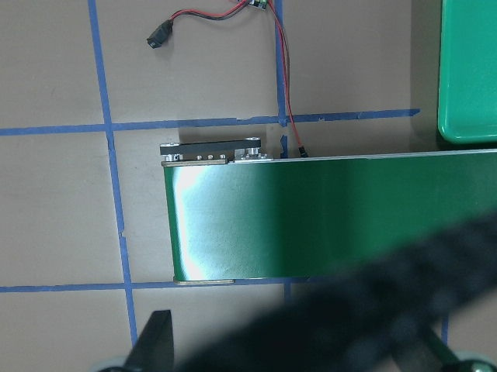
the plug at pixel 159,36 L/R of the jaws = left
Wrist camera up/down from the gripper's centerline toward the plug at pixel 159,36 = up
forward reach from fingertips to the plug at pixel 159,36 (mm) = 317
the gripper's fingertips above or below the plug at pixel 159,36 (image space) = below
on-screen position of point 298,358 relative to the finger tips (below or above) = below
